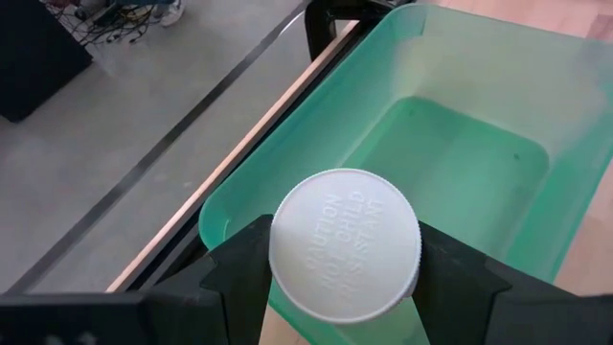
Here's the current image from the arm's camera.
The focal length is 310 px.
### Distance from camera: which is greater, the green bin at pixel 480,144 or the spot at pixel 25,86?
spot at pixel 25,86

### Which of the two, the spot at pixel 108,273 or the spot at pixel 79,181, is further from the camera?
spot at pixel 79,181

### Estimate depth: the spot at pixel 436,102. Give it in cm.
22.3

### From this vantage point, how far off is the spot at pixel 497,52? Give it in cm.
17.6

### Which object has the greater depth, the spot at pixel 491,252 or the spot at pixel 102,38?
spot at pixel 102,38

### how far away is the spot at pixel 491,252 from the green bin at pixel 480,144
Give it in cm.
7.2

